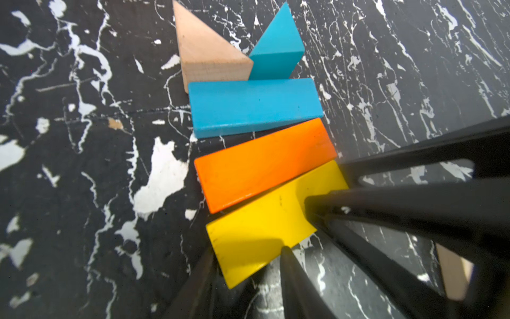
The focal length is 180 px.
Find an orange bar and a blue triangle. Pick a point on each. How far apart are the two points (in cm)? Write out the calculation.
Orange bar: at (238, 172), depth ≈ 9.1 cm
Blue triangle: at (277, 53), depth ≈ 10.6 cm
Difference across the image ≈ 6.8 cm
Depth difference = 10.6 - 9.1 = 1.5 cm
Total distance = sqrt(difference across the image^2 + depth difference^2) = sqrt(6.8^2 + 1.5^2) = 7.0 cm
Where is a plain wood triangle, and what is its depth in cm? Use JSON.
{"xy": [213, 61], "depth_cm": 9.8}
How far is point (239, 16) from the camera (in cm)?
14.8
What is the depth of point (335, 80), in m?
0.156
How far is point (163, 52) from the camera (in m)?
0.123
